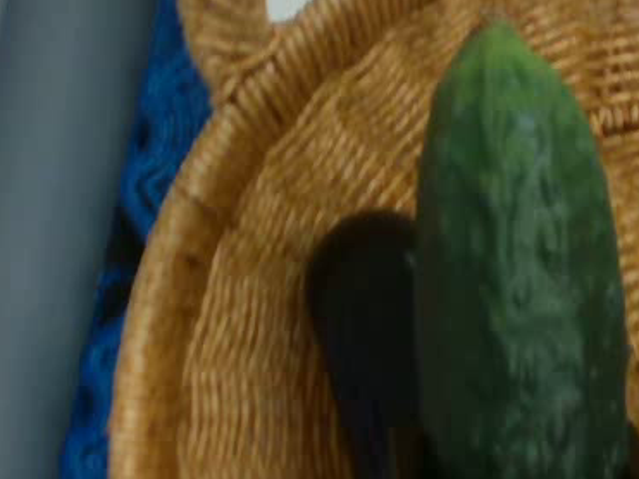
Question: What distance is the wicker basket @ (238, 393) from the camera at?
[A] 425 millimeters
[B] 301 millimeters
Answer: B

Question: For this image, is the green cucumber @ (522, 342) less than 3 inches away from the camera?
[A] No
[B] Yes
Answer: A

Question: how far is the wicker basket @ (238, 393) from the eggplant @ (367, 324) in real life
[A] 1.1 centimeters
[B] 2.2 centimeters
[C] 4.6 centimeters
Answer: C

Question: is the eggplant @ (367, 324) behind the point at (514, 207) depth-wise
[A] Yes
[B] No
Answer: A

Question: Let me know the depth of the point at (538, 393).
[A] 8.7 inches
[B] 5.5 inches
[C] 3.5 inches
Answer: B

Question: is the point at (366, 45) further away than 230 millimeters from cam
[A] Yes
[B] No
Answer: A

